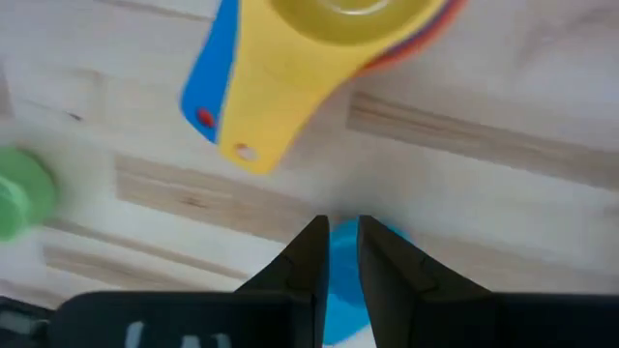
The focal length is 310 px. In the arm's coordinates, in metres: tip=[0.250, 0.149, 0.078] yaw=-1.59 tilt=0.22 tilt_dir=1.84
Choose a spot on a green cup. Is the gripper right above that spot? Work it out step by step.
Green cup: at (29, 194)
Where the gripper would land: (361, 149)
Gap right in the picture ≈ -0.214 m
Gap up in the picture ≈ -0.034 m
Picture right, in the arm's axes = (cos(yaw), sin(yaw)) = (cos(-1.59), sin(-1.59)) = (-0.019, -1.000)
Picture up, in the arm's axes = (-sin(yaw), cos(yaw)) = (1.000, -0.019)
Move = gap right * picture right + gap up * picture up = -0.214 * (-0.019, -1.000) + (-0.034) * (1.000, -0.019) = (-0.030, 0.215) m
Target = tip + move = (0.250, 0.149) + (-0.030, 0.215) = (0.220, 0.364) m
Distance to move = sqrt((-0.030)^2 + 0.215^2) = 0.217 m
Lined up (within 0.02 m)? 0.217 >= 0.02, so no
